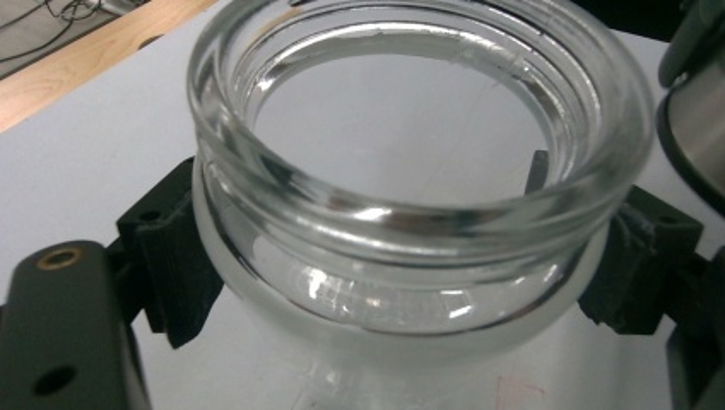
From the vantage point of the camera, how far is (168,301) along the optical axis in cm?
7.6

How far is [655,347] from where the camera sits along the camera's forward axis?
0.210 meters

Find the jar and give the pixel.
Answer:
[411,171]

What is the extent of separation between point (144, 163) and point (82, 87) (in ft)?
0.374

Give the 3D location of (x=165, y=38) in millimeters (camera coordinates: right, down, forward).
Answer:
(-195, -165, 364)

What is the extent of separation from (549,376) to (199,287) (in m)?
0.193

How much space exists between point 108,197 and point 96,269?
0.745ft

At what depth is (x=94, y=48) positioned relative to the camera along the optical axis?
37.8 cm

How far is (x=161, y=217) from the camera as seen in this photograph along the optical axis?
7.4cm

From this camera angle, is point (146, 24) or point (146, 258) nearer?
point (146, 258)

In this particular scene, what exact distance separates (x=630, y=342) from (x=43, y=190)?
1.264 feet

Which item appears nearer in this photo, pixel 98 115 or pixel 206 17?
pixel 98 115

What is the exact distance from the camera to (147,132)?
289 millimetres

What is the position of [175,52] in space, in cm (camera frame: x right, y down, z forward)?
(-17.8, -14.6, 35.0)

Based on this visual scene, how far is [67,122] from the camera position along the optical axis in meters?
0.291

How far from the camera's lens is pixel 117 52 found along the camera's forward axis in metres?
0.378

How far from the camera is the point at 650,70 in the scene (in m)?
0.318

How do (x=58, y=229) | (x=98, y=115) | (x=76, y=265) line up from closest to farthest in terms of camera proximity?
1. (x=76, y=265)
2. (x=58, y=229)
3. (x=98, y=115)
